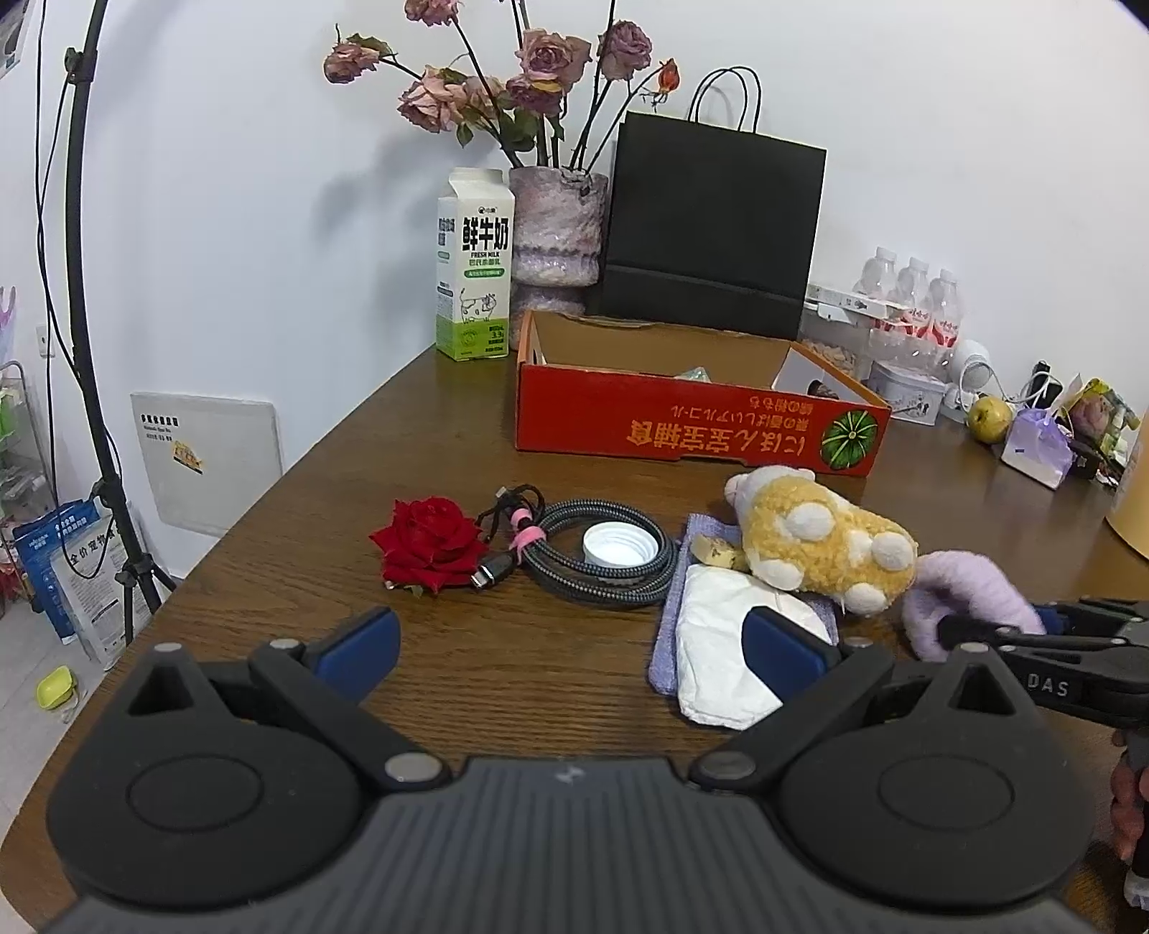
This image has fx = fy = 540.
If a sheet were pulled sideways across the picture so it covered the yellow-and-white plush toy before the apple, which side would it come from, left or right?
left
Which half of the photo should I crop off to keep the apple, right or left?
left
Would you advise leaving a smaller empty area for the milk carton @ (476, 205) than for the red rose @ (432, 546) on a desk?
no
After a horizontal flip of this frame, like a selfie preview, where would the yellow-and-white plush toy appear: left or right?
left
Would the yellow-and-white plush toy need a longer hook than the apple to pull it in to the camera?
no
